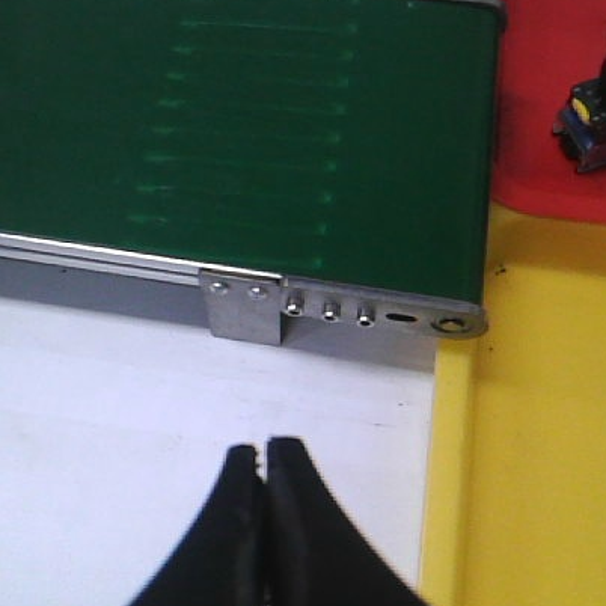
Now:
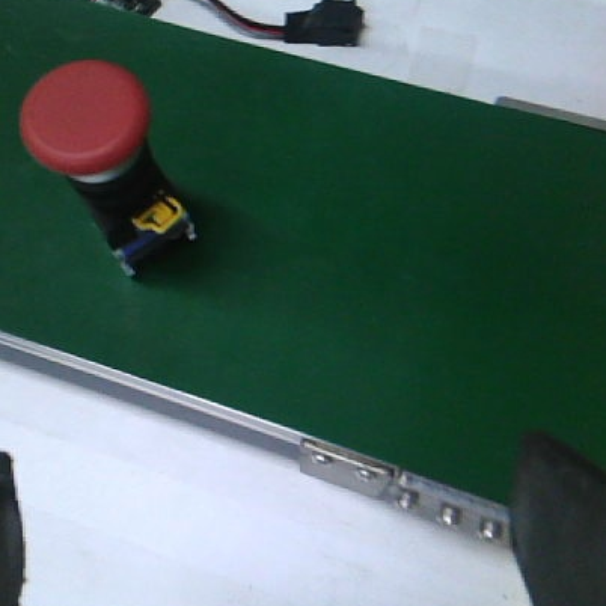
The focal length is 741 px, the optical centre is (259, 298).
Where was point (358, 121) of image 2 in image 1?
[214, 14]
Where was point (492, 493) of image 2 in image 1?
[360, 281]
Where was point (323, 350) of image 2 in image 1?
[206, 195]
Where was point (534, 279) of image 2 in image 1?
[376, 116]
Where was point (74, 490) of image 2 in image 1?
[8, 384]
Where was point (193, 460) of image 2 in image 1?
[115, 342]
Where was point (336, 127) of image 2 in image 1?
[197, 21]
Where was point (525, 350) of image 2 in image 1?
[375, 171]
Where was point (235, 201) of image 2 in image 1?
[116, 89]
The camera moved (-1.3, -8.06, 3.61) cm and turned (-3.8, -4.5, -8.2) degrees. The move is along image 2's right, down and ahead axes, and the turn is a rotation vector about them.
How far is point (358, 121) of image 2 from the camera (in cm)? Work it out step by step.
In image 1: (214, 14)
Lens distortion: small
Corrected for the turn = (214, 14) rotated by (3.8, 4.5, 8.2) degrees = (317, -43)
Shift in y = -43 − 121 = -164 px
Pixels from centre = -43 − 298 = -341 px
Depth = (focal length × move down − pixels from centre × move ahead) / shift = (741 × (-8.06) − (-341) × 3.61) / (-164) = (-5972.46 − (-1231.01)) / (-164) = -4741.45 / (-164) = 28.9 cm
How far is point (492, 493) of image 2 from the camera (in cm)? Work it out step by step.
In image 1: (360, 281)
Lens distortion: small
Corrected for the turn = (360, 281) rotated by (3.8, 4.5, 8.2) degrees = (425, 250)
Shift in y = 250 − 493 = -243 px
Pixels from centre = 250 − 298 = -48 px
Depth = (focal length × move down − pixels from centre × move ahead) / shift = (741 × (-8.06) − (-48) × 3.61) / (-243) = (-5972.46 − (-173.28)) / (-243) = -5799.18 / (-243) = 23.9 cm
